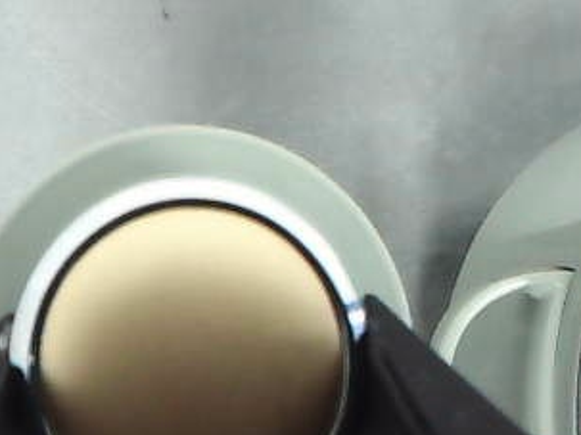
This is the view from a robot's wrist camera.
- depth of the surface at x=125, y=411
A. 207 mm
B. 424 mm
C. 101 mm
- C.
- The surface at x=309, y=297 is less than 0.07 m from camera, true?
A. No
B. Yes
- A.
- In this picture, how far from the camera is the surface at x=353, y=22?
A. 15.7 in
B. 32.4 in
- A.
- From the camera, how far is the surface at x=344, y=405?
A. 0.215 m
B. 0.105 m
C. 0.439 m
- B.
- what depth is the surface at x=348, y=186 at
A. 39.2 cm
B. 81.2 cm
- A.
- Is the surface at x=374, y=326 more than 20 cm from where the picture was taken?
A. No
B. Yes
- A.
